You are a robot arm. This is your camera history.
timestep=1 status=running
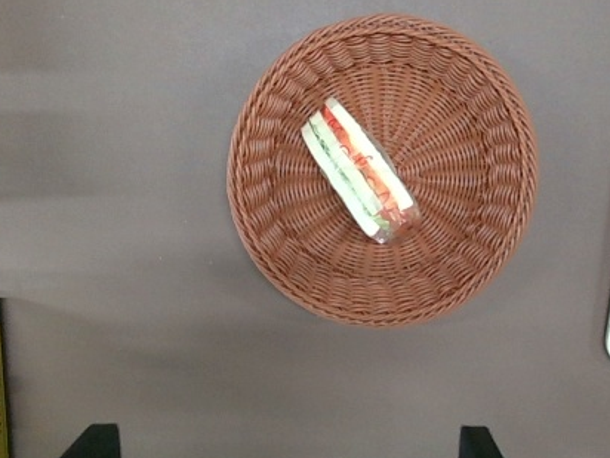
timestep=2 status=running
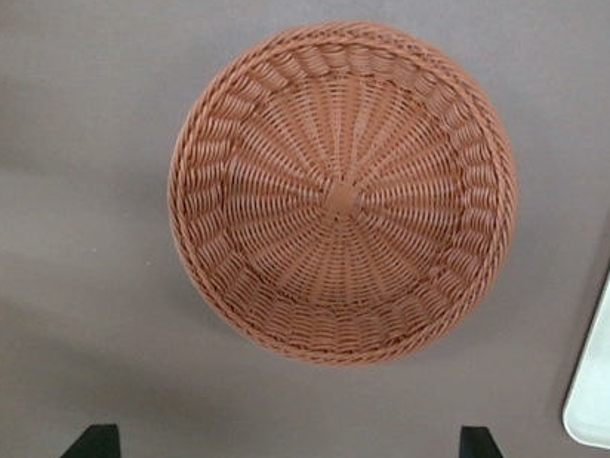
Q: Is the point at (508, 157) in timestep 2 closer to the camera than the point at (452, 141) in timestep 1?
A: Yes.
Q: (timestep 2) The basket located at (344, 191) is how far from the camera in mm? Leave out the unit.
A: 521
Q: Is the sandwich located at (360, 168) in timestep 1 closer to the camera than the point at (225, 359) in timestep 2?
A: Yes.
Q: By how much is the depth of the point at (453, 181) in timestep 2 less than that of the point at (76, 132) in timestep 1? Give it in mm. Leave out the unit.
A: 85
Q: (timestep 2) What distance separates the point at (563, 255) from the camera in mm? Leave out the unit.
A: 535
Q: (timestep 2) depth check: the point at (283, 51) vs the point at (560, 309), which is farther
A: point at (560, 309)
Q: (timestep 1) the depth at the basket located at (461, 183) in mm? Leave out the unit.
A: 579
